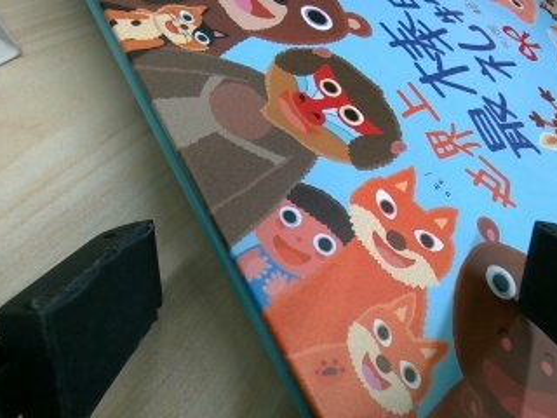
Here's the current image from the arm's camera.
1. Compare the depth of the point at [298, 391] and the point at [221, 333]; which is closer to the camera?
The point at [298, 391]
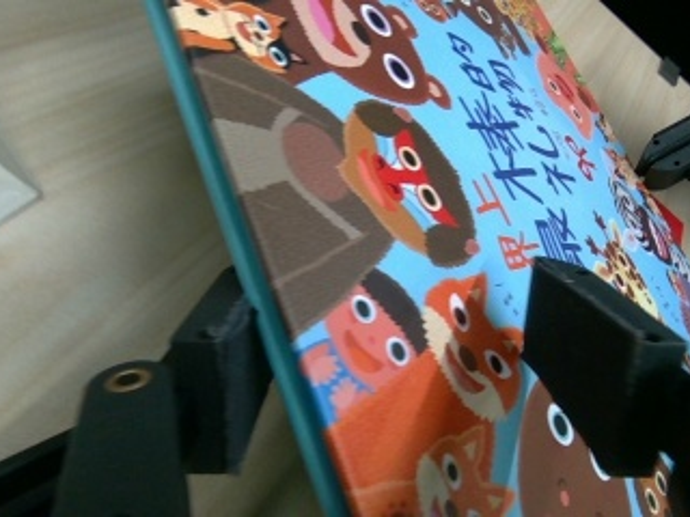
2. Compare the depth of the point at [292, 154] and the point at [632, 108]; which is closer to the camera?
The point at [292, 154]
